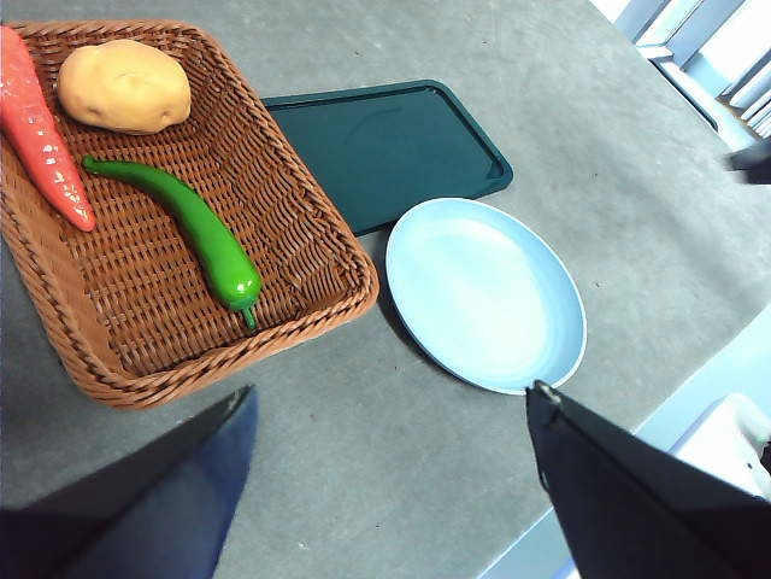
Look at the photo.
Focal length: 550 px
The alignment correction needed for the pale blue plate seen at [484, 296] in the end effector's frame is 83 mm right and 109 mm down.
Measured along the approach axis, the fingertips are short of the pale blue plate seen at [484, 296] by 353 mm.
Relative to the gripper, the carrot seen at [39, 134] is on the left.
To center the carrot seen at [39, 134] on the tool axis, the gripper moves 229 mm left and 42 mm up.
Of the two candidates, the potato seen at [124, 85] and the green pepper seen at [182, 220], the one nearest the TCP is the green pepper.
